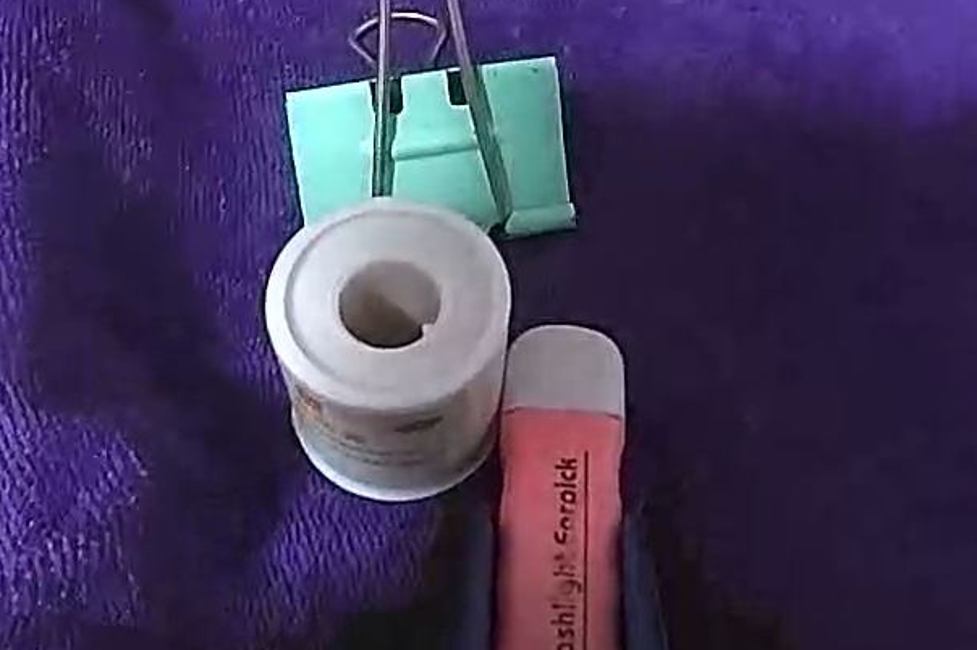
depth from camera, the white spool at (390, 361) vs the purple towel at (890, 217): closer
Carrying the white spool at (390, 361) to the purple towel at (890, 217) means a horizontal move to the right in the frame.
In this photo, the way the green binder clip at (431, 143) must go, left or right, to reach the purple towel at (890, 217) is right.
